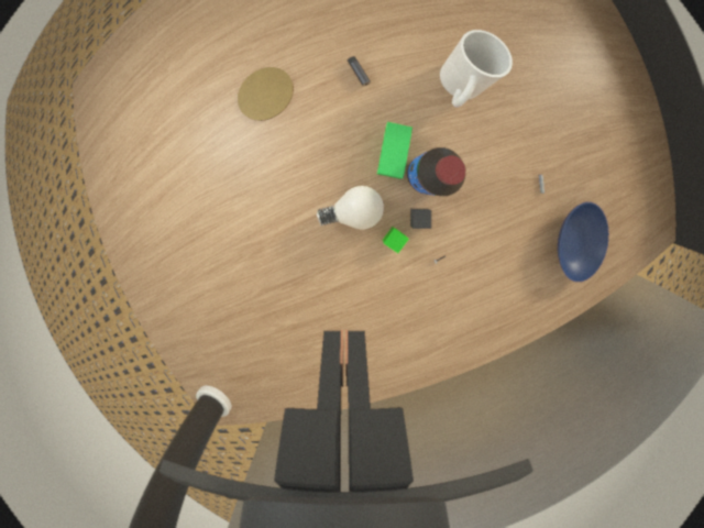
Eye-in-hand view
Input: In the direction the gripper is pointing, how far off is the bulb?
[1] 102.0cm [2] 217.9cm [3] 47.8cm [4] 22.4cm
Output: 4
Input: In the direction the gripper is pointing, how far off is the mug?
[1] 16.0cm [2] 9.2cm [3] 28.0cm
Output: 3
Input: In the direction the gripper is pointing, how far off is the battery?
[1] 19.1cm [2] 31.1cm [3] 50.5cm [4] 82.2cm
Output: 2
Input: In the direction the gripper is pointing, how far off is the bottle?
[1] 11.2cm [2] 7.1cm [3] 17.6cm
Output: 3
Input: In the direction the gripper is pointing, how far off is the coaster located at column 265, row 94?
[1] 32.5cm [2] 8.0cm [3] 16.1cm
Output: 1
